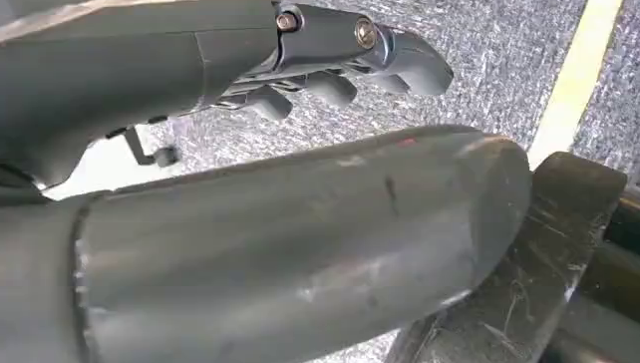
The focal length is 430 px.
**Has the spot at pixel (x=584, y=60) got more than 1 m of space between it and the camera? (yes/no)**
no

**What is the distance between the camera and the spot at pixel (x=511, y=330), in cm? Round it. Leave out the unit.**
7

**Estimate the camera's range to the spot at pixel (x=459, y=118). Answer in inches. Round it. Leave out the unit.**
24

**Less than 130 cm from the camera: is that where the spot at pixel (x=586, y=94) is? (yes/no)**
yes

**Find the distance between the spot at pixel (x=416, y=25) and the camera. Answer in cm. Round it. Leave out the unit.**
62

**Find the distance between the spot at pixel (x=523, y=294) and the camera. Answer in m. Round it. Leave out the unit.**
0.07

